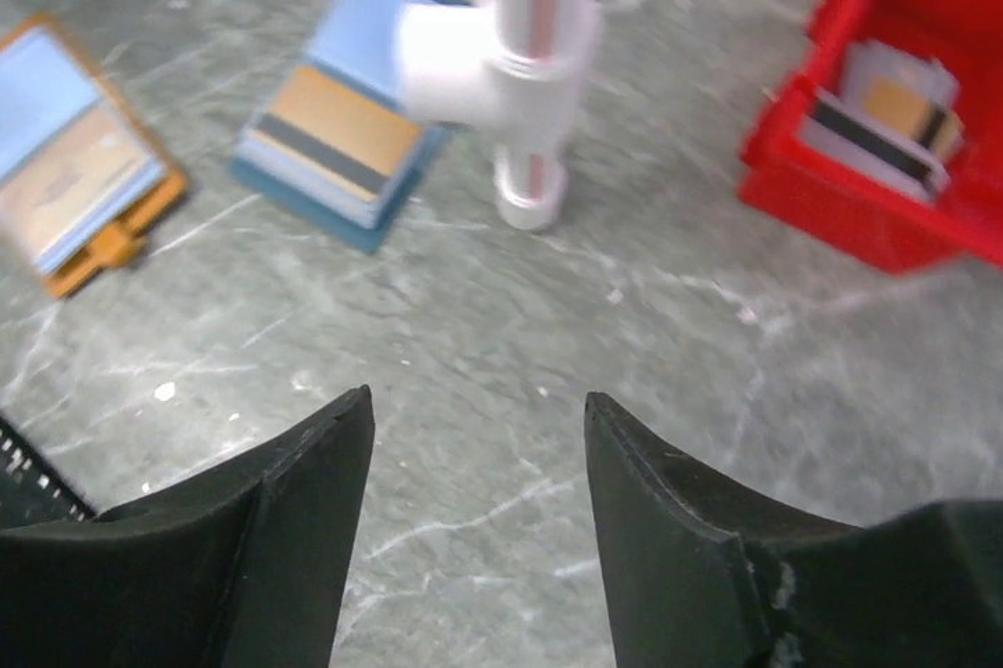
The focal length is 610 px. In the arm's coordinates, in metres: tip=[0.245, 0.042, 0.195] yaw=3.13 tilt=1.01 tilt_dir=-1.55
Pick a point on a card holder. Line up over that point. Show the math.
Card holder: pixel (34, 131)
Going straight down, the gripper lands at: (506, 412)
Offset right in the picture ≈ -0.285 m
Offset up in the picture ≈ 0.168 m
Picture right, in the arm's axes = (cos(yaw), sin(yaw)) = (cos(3.13), sin(3.13)) = (-1.000, 0.012)
Picture up, in the arm's axes = (-sin(yaw), cos(yaw)) = (-0.012, -1.000)
Move = offset right · picture right + offset up · picture up = -0.285 · (-1.000, 0.012) + 0.168 · (-0.012, -1.000) = (0.283, -0.171) m
New position = tip + move = (0.245, 0.042) + (0.283, -0.171) = (0.528, -0.129) m
Distance to move = √(0.283² + (-0.171)²) = 0.331 m
Lined up before the move (within 0.02 m)? 0.331 ≥ 0.02, so no
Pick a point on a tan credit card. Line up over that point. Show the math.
Tan credit card: pixel (67, 180)
Going straight down, the gripper lands at: (506, 412)
Offset right in the picture ≈ -0.259 m
Offset up in the picture ≈ 0.135 m
Picture right, in the arm's axes = (cos(yaw), sin(yaw)) = (cos(3.13), sin(3.13)) = (-1.000, 0.012)
Picture up, in the arm's axes = (-sin(yaw), cos(yaw)) = (-0.012, -1.000)
Move = offset right · picture right + offset up · picture up = -0.259 · (-1.000, 0.012) + 0.135 · (-0.012, -1.000) = (0.257, -0.138) m
New position = tip + move = (0.245, 0.042) + (0.257, -0.138) = (0.502, -0.096) m
Distance to move = √(0.257² + (-0.138)²) = 0.292 m
Lined up before the move (within 0.02 m)? 0.292 ≥ 0.02, so no
